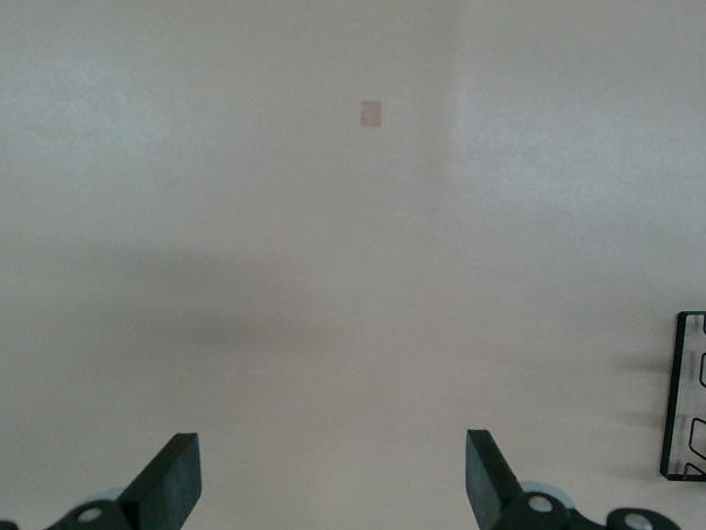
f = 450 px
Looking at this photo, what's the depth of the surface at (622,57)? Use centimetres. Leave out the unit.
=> 51.7
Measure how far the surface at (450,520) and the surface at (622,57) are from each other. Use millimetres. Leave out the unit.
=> 622
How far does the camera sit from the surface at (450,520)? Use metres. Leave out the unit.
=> 0.603
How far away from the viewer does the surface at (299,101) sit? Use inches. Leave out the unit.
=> 21.0
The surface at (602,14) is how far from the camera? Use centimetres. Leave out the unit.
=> 51.1
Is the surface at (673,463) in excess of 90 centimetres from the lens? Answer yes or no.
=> No
